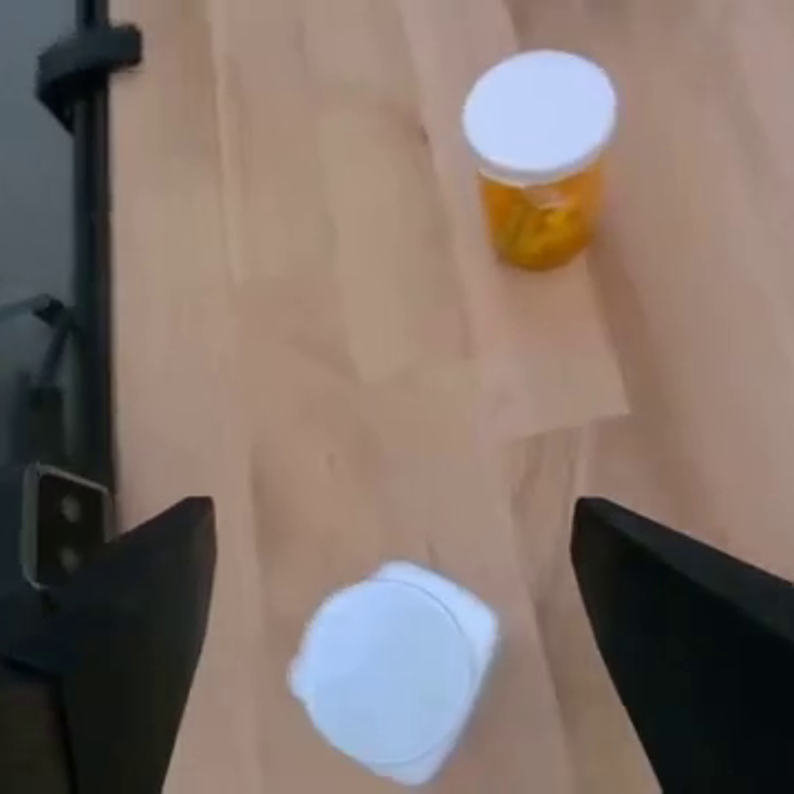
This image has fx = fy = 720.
In the pointing direction, the distance still to close between the jaws and the round white cap at (387, 664) is 3cm.
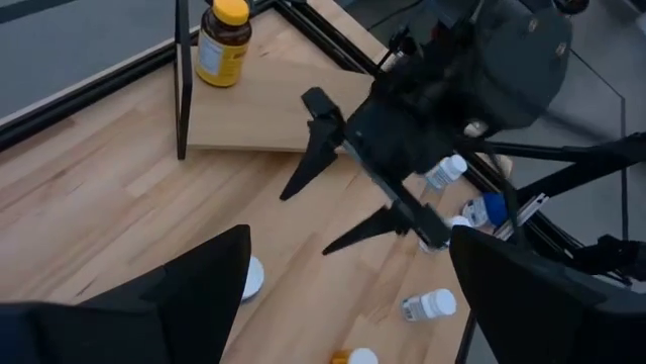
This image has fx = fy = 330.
In the pointing direction, the distance still to close between the jaws and the yellow-capped brown bottle is 41cm.
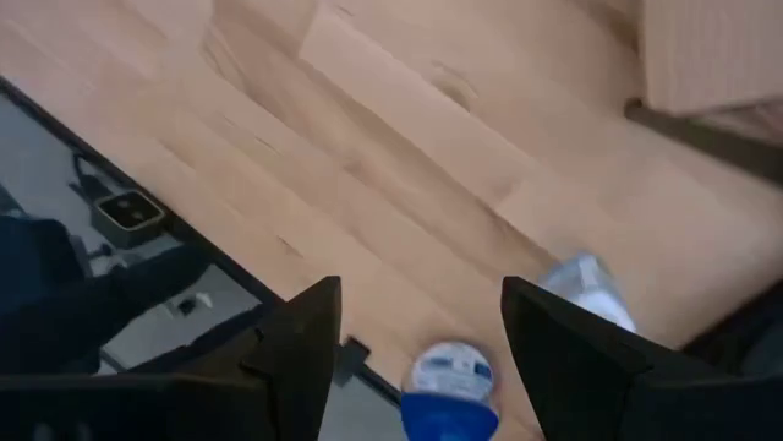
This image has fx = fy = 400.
In the pointing direction, the distance still to close between the jaws and the probably blue-capped bottle at (449, 414) is 11cm.
